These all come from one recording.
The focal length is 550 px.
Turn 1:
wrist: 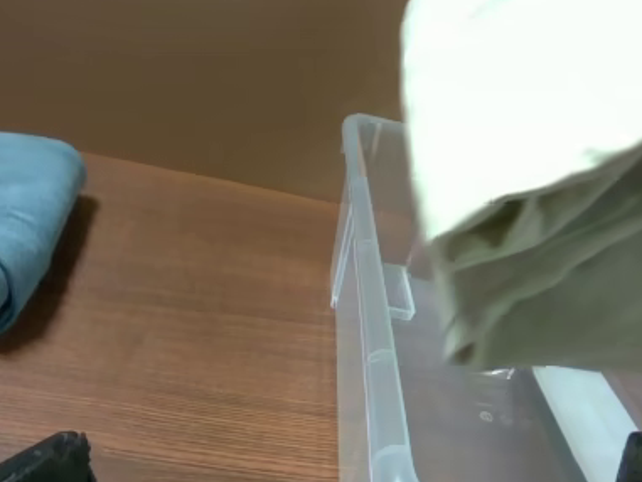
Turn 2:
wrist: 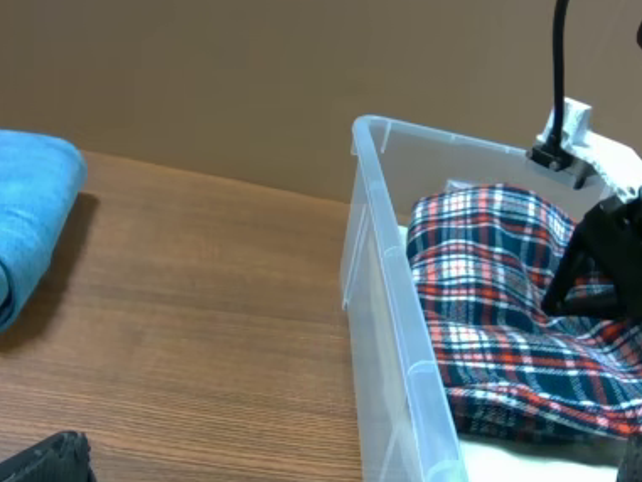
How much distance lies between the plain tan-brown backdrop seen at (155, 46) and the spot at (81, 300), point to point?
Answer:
The plain tan-brown backdrop seen at (155, 46) and the spot at (81, 300) sit about 27.8 cm from each other.
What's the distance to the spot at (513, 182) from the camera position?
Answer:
The camera sees the spot at (513, 182) at a depth of 46.9 cm.
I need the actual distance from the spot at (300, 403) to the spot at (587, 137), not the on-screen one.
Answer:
The vector from the spot at (300, 403) to the spot at (587, 137) has a length of 24.8 cm.
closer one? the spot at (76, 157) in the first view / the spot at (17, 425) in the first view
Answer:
Comparing the spot at (76, 157) in the first view and the spot at (17, 425) in the first view, the smaller distance from the camera belongs to the spot at (17, 425) in the first view.
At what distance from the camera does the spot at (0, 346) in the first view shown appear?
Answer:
From where the picture was taken, the spot at (0, 346) in the first view shown is about 33.3 cm away.
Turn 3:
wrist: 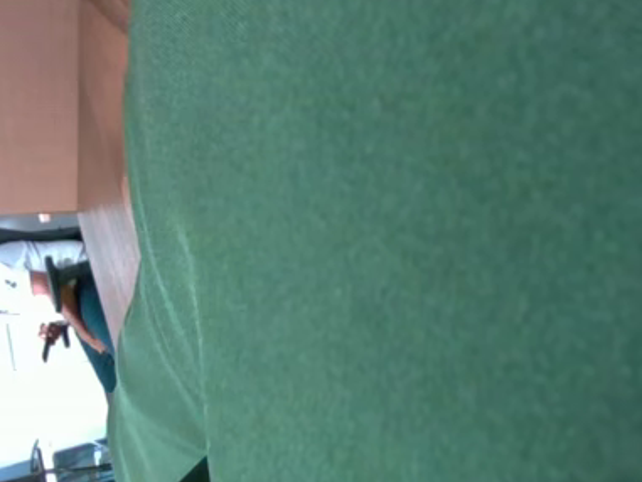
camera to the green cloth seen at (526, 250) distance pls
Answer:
Measured from the camera, the green cloth seen at (526, 250) is 5.4 cm away.
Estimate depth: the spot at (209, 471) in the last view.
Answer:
Measured from the camera, the spot at (209, 471) in the last view is 7.6 cm away.
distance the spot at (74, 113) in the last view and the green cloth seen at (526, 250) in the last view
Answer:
The Euclidean distance from the spot at (74, 113) in the last view to the green cloth seen at (526, 250) in the last view measures 39.4 cm.
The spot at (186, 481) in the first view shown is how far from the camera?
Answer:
Judging by eye, the spot at (186, 481) in the first view shown is 27.7 cm from the camera.
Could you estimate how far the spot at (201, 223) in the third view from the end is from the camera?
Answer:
The spot at (201, 223) in the third view from the end has a depth from the camera of 51.5 cm.
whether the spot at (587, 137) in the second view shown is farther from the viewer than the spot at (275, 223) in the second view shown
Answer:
No.
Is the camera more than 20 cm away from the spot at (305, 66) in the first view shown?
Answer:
Yes.
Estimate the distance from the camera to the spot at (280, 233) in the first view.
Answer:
The distance between the camera and the spot at (280, 233) in the first view comes out to 53.0 cm.
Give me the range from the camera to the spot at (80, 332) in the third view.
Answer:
The distance between the lens and the spot at (80, 332) in the third view is 211.5 cm.
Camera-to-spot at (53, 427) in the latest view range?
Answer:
The camera is separated from the spot at (53, 427) in the latest view by 259.8 cm.
